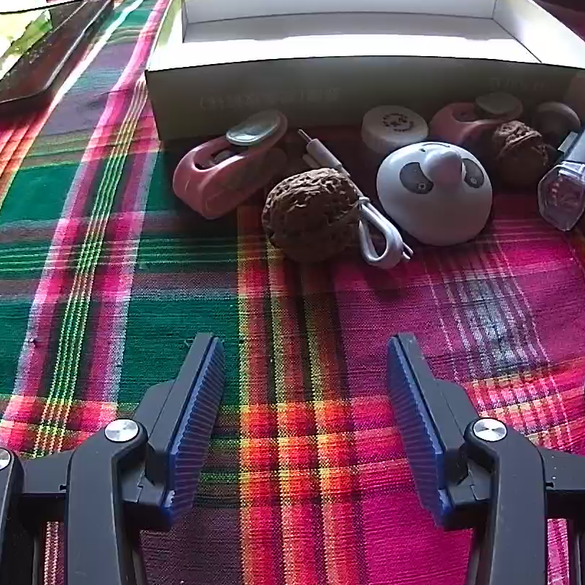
With a horizontal ruler's zero at the left edge of the photo, which has the smaller reading, the phone or the pink clip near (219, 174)? Return JSON.
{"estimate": "the phone"}
Bucketing x into two bins where bin 0 is the right half, which does the phone fall in, column 0 or column 1? Return JSON.
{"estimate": "column 1"}
A rangefinder aimed at the phone accidentally measured the pink clip instead. Is the resulting reading for the phone too high or too low? Return JSON.
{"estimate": "too low"}
Suppose both were swapped for identical balls at the same spots. Which ball would appear tinier, the pink clip or the phone? Return JSON.
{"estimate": "the phone"}
